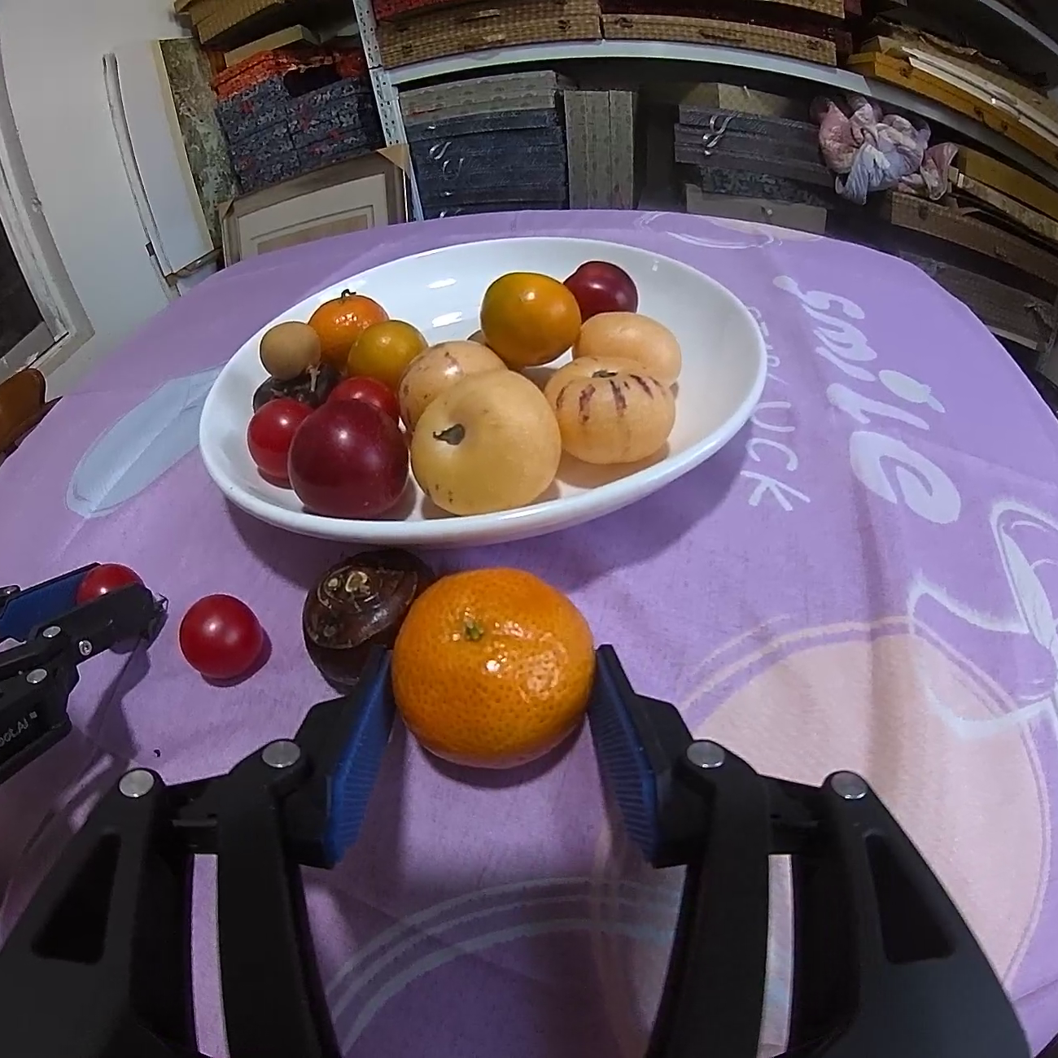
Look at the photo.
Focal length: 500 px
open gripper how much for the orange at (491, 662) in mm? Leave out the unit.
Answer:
45
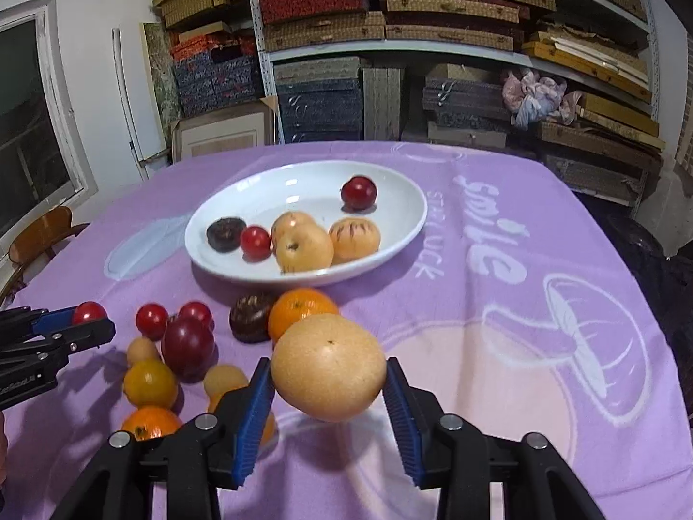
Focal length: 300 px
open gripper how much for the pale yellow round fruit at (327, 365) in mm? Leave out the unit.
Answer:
43
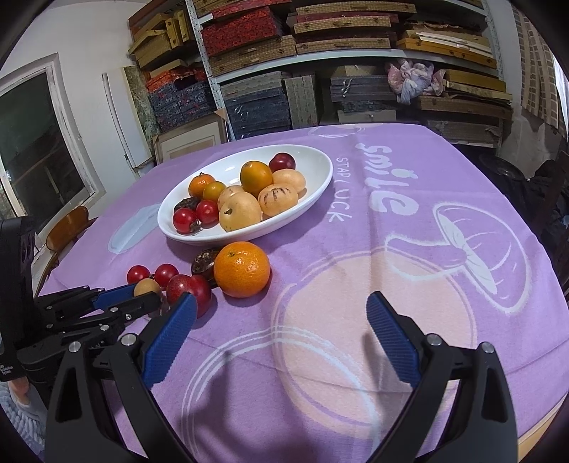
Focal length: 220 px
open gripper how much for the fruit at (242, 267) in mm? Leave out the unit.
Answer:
46
